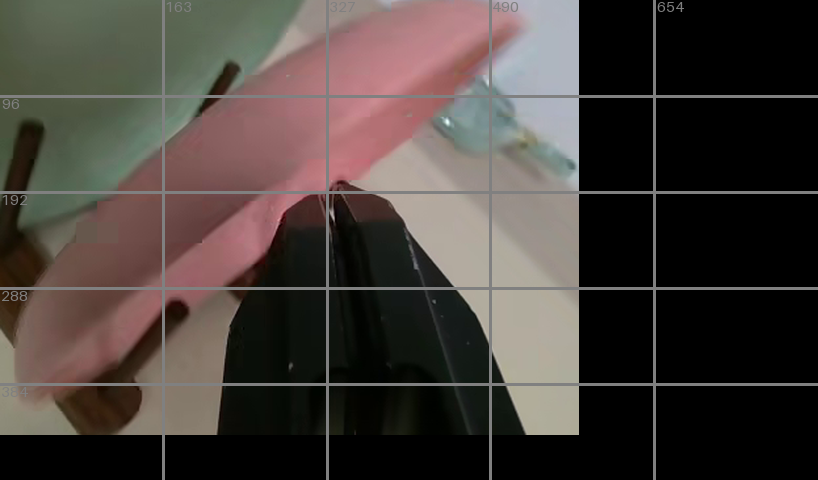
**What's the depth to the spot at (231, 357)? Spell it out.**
Six centimetres

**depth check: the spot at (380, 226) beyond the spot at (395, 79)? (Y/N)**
N

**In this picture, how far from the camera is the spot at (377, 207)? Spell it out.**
Eight centimetres

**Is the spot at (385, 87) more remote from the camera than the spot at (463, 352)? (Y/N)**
Y

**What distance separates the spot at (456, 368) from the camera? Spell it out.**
Six centimetres

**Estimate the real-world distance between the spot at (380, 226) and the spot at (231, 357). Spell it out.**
Three centimetres

